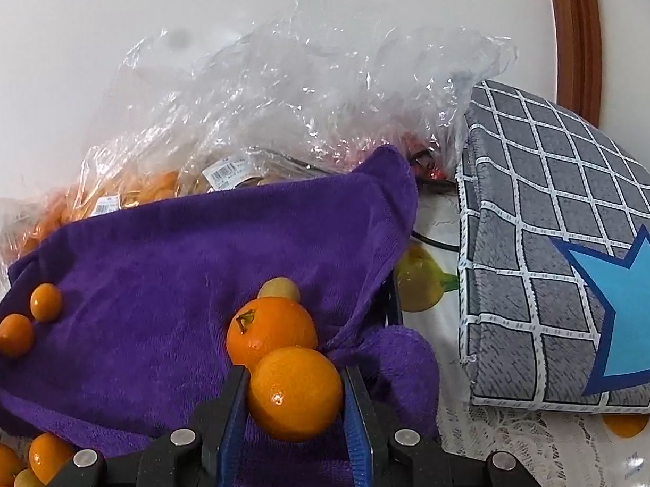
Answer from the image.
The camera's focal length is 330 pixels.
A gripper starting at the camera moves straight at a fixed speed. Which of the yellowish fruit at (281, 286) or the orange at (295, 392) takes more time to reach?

the yellowish fruit

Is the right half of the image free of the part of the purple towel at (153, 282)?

yes

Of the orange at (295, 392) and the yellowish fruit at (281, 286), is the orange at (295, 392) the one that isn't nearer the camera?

no

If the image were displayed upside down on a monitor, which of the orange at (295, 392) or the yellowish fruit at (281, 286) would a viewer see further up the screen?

the orange

